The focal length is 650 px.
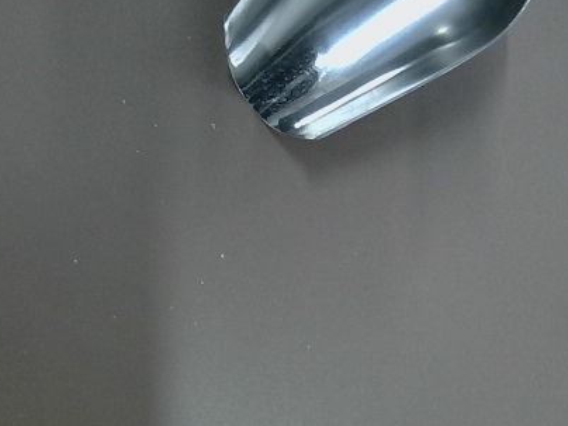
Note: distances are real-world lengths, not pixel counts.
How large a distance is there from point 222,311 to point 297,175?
0.251 feet

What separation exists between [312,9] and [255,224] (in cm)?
10.4

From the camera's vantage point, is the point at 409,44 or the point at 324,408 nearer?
the point at 409,44

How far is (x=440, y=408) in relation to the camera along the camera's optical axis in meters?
0.323

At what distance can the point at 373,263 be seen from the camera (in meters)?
0.321

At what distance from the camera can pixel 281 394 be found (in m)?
0.320

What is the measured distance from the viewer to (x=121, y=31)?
0.317m

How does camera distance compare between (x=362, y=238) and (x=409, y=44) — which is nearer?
(x=409, y=44)

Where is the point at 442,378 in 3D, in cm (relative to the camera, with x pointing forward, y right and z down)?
(32.2, 7.9, 8.3)

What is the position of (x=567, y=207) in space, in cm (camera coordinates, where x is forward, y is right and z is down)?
(32.3, 14.2, -0.3)

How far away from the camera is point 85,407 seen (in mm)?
318

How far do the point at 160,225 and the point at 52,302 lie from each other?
2.55 inches

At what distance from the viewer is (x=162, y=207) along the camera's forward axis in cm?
31.8

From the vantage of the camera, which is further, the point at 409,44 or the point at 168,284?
the point at 168,284

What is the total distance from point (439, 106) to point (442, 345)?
0.119 metres

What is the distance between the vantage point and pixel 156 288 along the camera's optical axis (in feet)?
1.045

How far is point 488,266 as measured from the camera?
0.322m

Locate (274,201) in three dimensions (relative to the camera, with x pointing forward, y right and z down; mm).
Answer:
(319, -4, -5)

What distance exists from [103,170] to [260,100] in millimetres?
84

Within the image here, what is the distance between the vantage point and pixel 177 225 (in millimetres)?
318

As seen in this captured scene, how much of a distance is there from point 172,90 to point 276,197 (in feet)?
0.236
